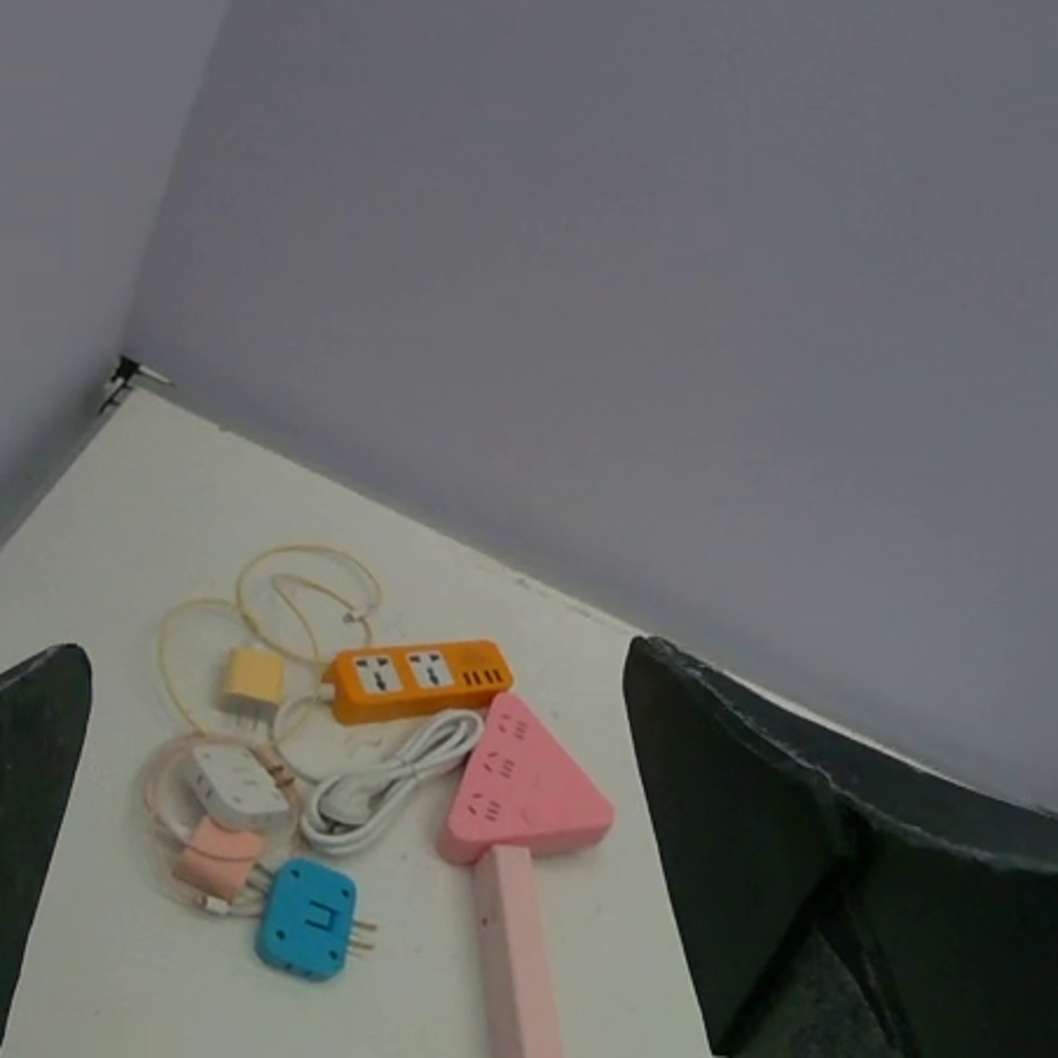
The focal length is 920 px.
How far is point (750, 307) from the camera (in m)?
0.748
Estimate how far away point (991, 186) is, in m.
0.659
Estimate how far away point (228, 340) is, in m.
0.869
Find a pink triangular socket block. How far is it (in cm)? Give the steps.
Pixel: (523, 785)
Opposite edges: (463, 770), (609, 828)
Size in pixels = √((609 − 463)² + (828 − 770)²) = 157 px
Actual size ≈ 11.6 cm
Distance from the camera = focal length × actual size ÷ size in pixels = 920 × 11.6 ÷ 157 = 68.0 cm
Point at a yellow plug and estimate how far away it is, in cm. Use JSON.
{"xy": [253, 684], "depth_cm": 65.8}
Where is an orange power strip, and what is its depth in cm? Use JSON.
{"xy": [420, 677], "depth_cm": 72.1}
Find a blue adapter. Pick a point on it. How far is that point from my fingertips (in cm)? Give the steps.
Where the fingertips would meet: pixel (360, 655), depth ≈ 14.8 cm
Blue adapter: pixel (307, 916), depth ≈ 56.2 cm
Forward = object depth − fingertip depth = 56.2 − 14.8 = 41.4 cm
Right of the fingertips ≈ -5.6 cm
Down from the fingertips ≈ 23.1 cm
Straight-line distance = √(forward² + right² + down²) = √(41.4² + (-5.6)² + 23.1²) = 47.7 cm
